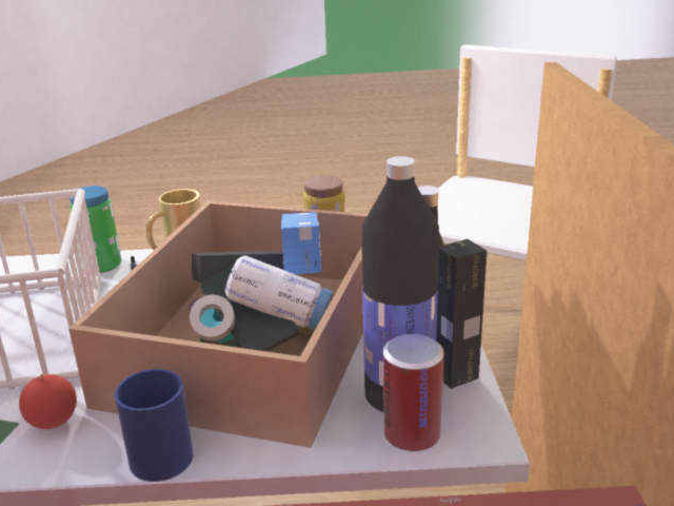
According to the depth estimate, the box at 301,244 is 40.3 inches from the camera.
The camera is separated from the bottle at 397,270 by 32.5 inches.
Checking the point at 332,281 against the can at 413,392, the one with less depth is the can at 413,392.
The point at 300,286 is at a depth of 38.1 inches.
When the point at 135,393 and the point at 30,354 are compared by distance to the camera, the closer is the point at 135,393.
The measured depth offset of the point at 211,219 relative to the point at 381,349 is 13.9 inches.
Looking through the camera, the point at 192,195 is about 51.2 inches away.
